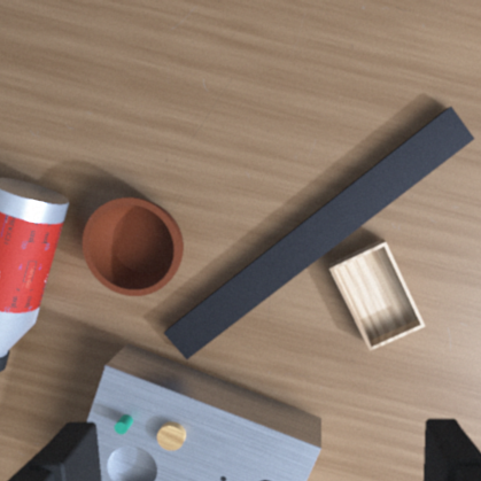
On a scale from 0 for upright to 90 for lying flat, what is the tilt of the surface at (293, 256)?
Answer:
Roughly 90°
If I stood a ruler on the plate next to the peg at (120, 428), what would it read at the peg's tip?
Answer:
Roughly 0.5 in
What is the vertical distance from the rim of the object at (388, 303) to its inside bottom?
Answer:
Roughly 0.6 in
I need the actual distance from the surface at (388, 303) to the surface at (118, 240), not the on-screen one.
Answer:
Roughly 8.7 in
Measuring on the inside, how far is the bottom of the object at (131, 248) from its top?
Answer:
Roughly 1.2 in
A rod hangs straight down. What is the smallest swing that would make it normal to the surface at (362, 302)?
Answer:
Roughly 0°
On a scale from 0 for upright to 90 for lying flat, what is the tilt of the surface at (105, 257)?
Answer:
Roughly 14°
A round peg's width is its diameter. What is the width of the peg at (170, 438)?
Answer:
Roughly 0.8 in
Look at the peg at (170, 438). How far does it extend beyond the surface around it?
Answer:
Roughly 0.3 in
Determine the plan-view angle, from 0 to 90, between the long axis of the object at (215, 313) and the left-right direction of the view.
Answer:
Roughly 40°
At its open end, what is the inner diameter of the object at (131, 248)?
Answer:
Roughly 2.5 in
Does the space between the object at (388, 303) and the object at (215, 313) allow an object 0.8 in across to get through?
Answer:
No
